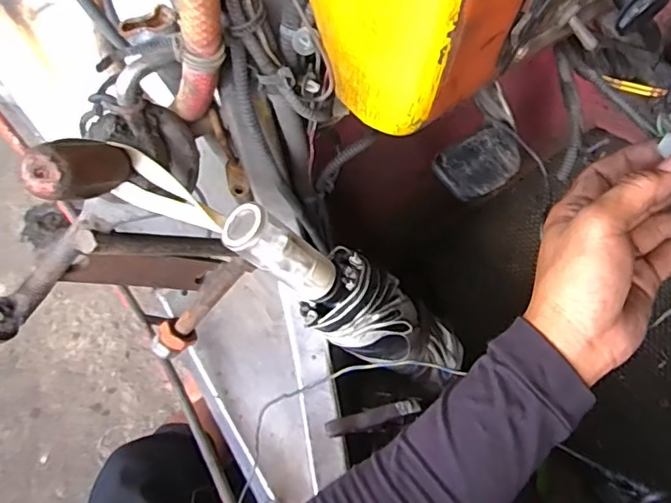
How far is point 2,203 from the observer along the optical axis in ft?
5.731

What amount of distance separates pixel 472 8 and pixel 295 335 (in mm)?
291

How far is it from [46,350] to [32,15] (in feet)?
2.972

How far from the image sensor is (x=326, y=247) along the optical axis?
0.435m

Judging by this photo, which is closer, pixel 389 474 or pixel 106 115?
pixel 389 474

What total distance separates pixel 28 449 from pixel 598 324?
4.287 feet

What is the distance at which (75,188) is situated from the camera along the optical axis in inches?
10.06

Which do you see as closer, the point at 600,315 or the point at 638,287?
the point at 600,315

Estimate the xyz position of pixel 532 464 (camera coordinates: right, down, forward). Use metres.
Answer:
(0.108, 0.117, 0.286)

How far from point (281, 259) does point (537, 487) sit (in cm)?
38.5

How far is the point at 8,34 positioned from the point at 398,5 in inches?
22.53

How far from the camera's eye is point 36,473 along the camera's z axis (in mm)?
1216

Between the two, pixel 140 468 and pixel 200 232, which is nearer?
pixel 200 232

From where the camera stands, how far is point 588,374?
28.8cm

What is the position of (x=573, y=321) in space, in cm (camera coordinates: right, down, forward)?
(12.9, 3.8, 28.1)

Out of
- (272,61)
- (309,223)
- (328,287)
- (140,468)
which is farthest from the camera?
(140,468)

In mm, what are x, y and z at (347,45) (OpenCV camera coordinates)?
(7, -105, 281)

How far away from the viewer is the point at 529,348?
286mm

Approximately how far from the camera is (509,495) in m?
0.288

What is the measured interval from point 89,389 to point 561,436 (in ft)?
4.030

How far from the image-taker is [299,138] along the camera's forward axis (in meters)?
0.377

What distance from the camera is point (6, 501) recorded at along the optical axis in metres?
1.195

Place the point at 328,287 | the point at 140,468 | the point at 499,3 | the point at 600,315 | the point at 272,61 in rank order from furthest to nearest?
the point at 140,468, the point at 328,287, the point at 272,61, the point at 600,315, the point at 499,3
